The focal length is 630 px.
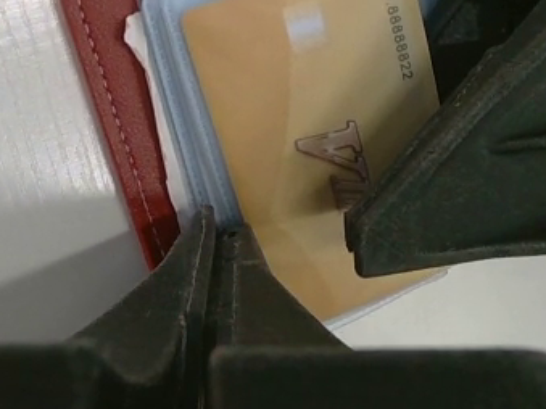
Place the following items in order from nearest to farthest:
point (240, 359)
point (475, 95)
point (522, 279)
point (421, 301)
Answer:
point (240, 359), point (475, 95), point (421, 301), point (522, 279)

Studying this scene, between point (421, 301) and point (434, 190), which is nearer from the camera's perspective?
point (434, 190)

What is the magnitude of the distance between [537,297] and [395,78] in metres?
0.154

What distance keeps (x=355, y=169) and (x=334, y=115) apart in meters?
0.015

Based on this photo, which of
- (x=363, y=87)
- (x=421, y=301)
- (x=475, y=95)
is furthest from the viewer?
(x=421, y=301)

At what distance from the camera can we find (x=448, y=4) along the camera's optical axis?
152mm

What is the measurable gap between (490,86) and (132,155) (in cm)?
7.6

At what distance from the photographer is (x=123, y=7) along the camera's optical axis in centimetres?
13.2

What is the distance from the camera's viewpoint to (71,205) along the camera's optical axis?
133 mm

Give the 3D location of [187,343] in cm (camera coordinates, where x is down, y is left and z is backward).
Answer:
(1.7, 1.1, -8.0)

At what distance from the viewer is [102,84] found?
0.435ft

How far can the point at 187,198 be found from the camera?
0.478 feet

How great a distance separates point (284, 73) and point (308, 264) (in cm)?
4.7

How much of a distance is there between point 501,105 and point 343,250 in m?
0.053

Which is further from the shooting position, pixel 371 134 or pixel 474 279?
pixel 474 279

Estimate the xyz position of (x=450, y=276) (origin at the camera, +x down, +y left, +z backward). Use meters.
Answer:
(0.024, -0.061, -0.221)

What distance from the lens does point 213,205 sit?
14.7 cm

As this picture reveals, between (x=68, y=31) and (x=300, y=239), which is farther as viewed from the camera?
(x=300, y=239)

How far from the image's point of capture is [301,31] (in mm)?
136

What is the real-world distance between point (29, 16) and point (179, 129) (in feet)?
0.129

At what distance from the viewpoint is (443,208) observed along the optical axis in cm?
12.8

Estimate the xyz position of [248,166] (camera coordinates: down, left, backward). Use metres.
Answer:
(-0.009, 0.006, -0.144)

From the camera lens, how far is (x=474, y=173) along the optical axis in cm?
12.6
